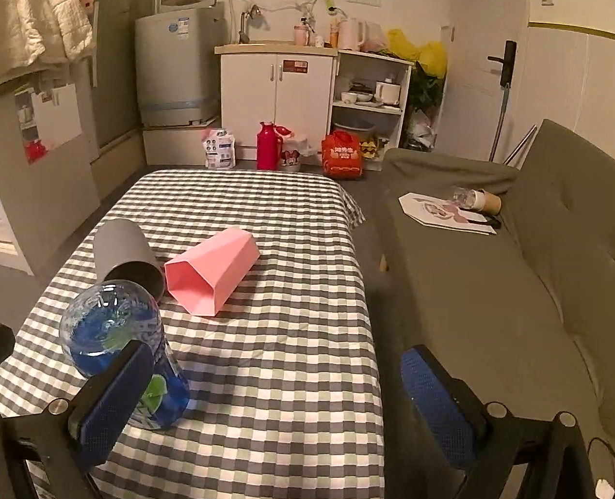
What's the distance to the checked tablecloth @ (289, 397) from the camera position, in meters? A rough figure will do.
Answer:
0.23 m
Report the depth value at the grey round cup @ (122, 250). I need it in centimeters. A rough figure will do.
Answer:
25 cm
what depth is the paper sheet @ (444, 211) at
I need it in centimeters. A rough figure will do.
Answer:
96 cm
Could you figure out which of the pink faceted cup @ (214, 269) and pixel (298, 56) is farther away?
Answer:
pixel (298, 56)
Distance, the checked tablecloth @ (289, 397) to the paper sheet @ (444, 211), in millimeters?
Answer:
916 mm
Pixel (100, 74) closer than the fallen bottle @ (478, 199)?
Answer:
no
